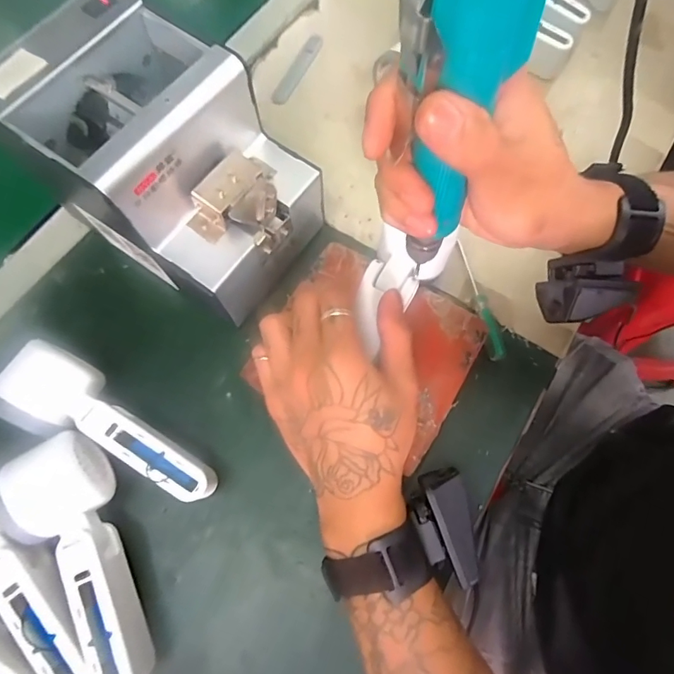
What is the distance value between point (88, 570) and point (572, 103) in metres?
0.572

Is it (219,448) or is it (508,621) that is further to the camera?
(508,621)

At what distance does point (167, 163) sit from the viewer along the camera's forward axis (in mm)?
291

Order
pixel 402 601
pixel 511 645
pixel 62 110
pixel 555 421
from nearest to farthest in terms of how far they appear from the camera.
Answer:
1. pixel 402 601
2. pixel 62 110
3. pixel 511 645
4. pixel 555 421

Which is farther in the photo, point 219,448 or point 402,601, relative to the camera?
point 219,448

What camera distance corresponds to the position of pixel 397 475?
282mm

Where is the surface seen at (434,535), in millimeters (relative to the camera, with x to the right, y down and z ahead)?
(63, 126, 288)

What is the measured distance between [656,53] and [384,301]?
1.424 feet

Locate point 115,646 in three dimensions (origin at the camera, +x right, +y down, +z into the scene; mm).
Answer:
(-132, 187, 290)

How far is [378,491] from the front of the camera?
27.6cm

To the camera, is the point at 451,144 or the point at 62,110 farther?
the point at 62,110

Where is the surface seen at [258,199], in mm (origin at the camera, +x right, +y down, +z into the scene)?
(-54, -96, 324)

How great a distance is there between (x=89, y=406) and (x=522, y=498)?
16.18 inches

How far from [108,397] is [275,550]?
0.171m

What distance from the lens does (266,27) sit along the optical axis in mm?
516

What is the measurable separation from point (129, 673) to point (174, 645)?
0.033m

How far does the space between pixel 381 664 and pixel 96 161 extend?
32.3cm

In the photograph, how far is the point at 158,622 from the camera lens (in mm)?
322

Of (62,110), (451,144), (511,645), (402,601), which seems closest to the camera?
(451,144)

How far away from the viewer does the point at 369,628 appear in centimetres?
26.4

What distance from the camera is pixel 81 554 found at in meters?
0.304

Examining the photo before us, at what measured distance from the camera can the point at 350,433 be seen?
10.86 inches

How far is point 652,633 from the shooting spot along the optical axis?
0.959ft
